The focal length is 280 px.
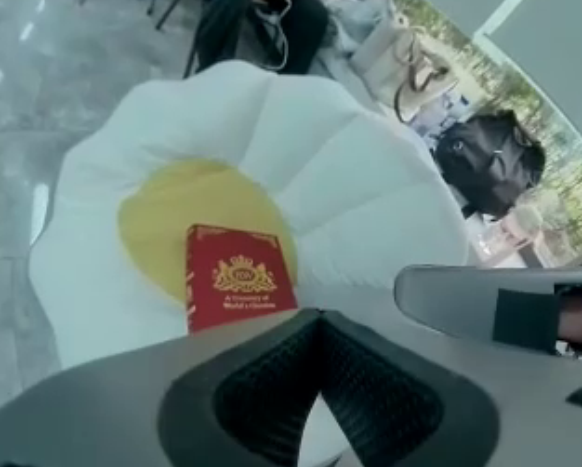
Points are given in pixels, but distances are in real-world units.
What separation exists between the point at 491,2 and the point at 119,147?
116.8cm

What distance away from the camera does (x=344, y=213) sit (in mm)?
589

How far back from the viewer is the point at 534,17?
496mm

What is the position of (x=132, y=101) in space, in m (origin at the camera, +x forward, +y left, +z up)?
(0.553, 0.370, 0.285)

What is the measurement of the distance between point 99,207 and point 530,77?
116.3 cm

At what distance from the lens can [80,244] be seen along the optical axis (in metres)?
0.45

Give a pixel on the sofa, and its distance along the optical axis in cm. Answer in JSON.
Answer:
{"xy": [331, 157], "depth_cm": 62.2}

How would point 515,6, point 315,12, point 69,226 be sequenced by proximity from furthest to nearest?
point 315,12
point 515,6
point 69,226

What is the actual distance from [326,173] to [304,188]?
6.4 cm

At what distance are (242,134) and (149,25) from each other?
0.98 metres

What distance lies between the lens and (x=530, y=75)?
0.57m

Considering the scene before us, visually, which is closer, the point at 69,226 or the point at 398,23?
the point at 69,226

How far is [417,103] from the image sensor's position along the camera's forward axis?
30.24 inches

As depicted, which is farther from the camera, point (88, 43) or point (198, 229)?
point (88, 43)

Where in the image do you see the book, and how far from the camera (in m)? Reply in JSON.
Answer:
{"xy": [240, 274], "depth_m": 0.459}

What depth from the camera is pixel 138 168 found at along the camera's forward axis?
548mm

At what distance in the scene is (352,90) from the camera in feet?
2.96

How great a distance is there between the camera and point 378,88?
0.83 m

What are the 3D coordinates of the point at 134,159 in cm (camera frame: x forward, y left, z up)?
(54.3, 33.3, 14.5)
